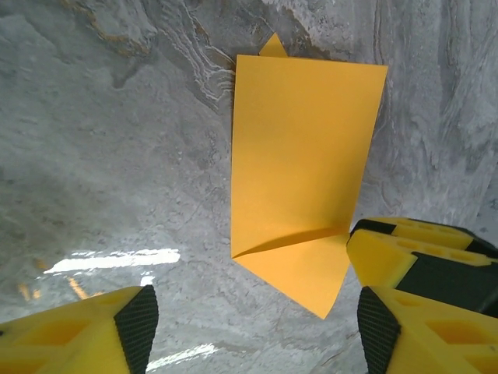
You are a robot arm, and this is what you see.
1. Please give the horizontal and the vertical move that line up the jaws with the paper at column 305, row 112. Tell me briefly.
2 centimetres right and 4 centimetres up, then it's aligned.
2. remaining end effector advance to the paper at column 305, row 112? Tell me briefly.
Close to 9 centimetres.
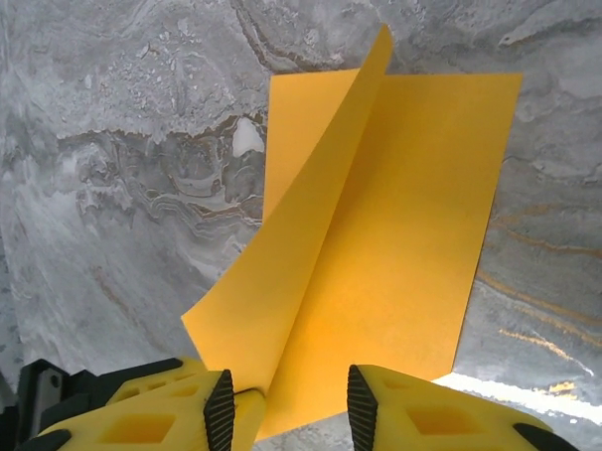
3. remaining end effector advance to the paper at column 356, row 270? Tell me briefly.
Close to 6 centimetres.
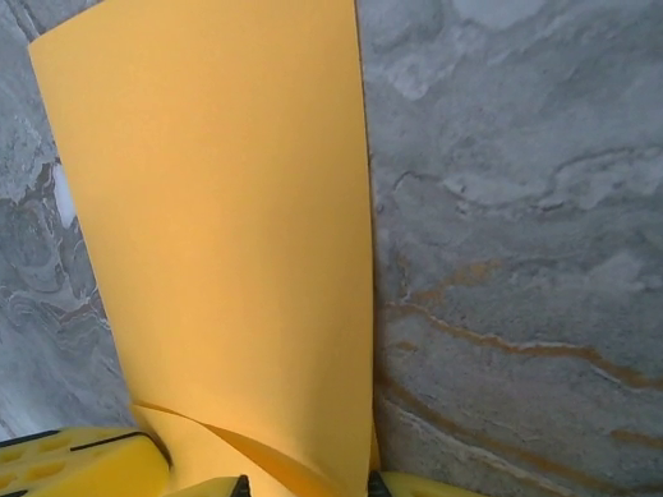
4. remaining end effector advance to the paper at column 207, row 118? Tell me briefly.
Close to 3 centimetres.
